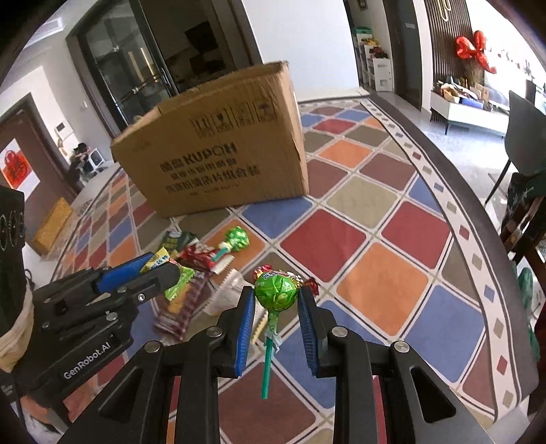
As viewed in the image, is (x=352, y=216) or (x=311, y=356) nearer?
(x=311, y=356)

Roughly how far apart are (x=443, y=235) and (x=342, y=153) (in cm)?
19.4

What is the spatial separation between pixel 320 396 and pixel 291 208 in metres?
0.20

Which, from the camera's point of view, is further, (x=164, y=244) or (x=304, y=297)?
(x=164, y=244)

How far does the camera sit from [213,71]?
2587 mm

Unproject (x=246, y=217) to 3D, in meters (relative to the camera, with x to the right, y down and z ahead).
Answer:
(-0.036, -0.022, 0.258)

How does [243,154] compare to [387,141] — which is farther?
[387,141]

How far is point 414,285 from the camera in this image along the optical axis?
0.15 m

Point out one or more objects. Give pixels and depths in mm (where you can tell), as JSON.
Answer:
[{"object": "white packet", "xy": [227, 294], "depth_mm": 173}, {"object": "red bow", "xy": [474, 51]}, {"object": "green lollipop", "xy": [276, 290], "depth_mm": 112}]

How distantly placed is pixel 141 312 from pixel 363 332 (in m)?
0.24

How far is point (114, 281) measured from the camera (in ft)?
0.41

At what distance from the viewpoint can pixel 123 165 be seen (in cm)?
21.4

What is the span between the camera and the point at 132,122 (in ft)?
4.71

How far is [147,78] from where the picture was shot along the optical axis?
1.12 meters

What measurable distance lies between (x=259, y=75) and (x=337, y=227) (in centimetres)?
24.3

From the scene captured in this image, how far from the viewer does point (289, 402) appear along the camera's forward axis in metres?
0.12

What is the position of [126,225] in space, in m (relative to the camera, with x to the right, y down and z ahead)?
(-0.293, -0.018, 0.338)

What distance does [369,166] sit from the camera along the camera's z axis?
264 mm
